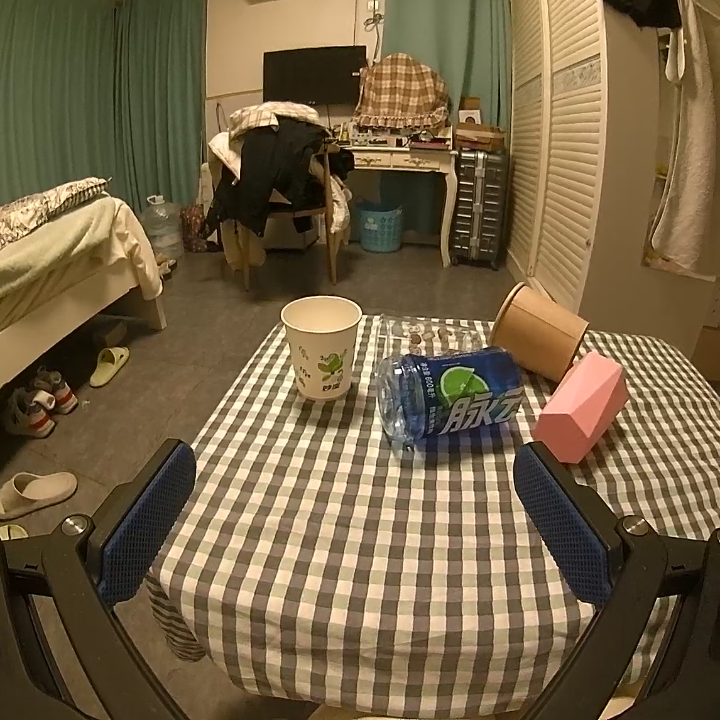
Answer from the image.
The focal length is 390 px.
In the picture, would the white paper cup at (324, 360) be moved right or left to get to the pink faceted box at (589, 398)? right
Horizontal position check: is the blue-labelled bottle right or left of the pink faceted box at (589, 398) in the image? left
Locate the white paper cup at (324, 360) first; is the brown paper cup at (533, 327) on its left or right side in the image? right
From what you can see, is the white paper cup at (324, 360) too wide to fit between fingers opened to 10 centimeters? No
